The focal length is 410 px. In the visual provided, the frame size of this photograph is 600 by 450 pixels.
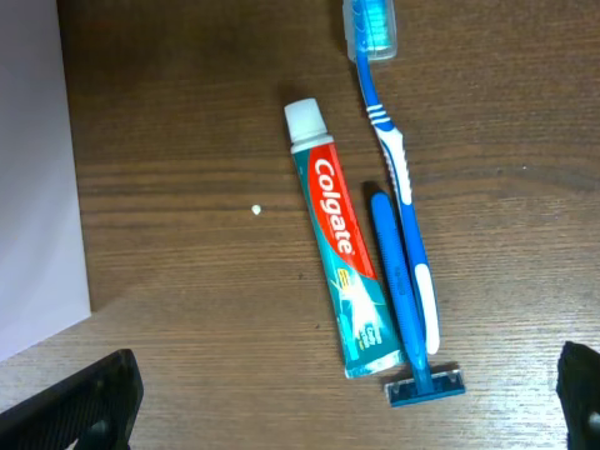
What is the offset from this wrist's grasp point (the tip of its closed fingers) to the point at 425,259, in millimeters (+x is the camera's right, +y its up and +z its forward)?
(56, 17, 106)

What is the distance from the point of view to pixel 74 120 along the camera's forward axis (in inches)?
9.20

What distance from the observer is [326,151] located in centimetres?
19.2

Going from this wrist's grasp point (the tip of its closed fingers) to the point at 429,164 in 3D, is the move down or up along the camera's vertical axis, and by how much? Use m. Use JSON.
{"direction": "up", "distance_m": 0.066}

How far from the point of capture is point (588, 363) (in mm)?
75

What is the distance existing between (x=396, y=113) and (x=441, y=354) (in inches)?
5.16

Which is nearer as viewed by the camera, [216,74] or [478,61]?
[478,61]

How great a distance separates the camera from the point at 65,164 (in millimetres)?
222

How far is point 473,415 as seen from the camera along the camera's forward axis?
216 mm

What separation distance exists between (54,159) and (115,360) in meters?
0.162

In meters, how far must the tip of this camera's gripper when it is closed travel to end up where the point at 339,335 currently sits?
0.132

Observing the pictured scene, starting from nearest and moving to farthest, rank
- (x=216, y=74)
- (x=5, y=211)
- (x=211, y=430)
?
(x=5, y=211) → (x=216, y=74) → (x=211, y=430)

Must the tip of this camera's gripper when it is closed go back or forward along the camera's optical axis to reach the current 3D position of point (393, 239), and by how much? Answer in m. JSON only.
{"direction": "forward", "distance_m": 0.107}

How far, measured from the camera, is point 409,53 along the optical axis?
199 mm

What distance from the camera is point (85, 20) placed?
0.744 feet

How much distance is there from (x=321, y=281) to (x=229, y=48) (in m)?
0.133

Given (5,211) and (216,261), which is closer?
(5,211)

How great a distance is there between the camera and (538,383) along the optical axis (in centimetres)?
20.8

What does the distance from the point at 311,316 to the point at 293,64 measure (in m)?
0.135

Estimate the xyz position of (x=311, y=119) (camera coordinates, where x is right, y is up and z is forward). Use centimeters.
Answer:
(0.6, 5.1, 19.4)

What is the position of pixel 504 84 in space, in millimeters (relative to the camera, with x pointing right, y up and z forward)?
(102, 70, 193)

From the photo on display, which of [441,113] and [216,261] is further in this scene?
[216,261]

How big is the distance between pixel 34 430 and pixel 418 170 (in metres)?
0.183

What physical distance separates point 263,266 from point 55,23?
0.564 feet

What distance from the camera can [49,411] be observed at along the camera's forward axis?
0.069 m

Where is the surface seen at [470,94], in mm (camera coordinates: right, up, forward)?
(86, 66, 196)

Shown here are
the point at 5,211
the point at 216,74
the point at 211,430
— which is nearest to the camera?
the point at 5,211
